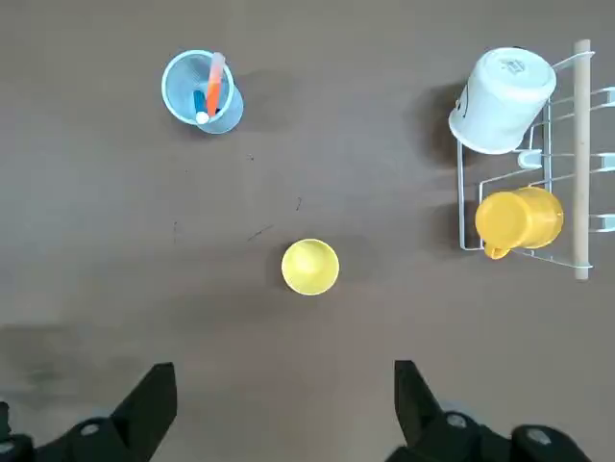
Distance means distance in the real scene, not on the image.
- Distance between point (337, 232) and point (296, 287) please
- ~11.6 centimeters.
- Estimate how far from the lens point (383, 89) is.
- ~54.5 centimeters.
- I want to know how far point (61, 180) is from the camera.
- ~57.1 centimeters.
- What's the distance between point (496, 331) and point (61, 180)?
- ~71.9 centimeters.
